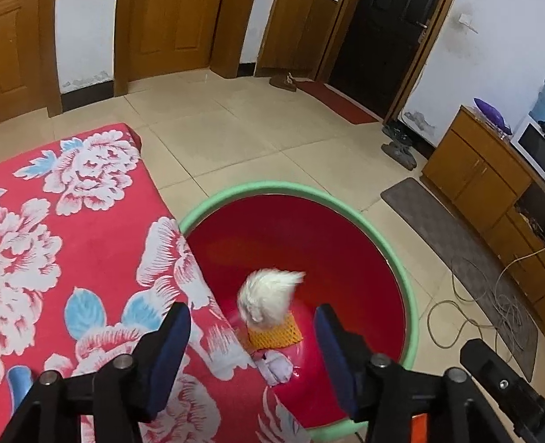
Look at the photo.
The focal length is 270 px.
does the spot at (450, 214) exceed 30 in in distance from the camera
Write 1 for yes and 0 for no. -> 1
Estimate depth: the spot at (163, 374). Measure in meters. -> That's 0.075 m.
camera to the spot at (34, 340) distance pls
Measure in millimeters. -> Close to 116 mm.
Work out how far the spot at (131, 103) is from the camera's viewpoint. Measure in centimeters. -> 138.9 cm.
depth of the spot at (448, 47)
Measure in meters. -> 1.424 m or so.
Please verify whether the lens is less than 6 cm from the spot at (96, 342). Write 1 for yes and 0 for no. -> 0
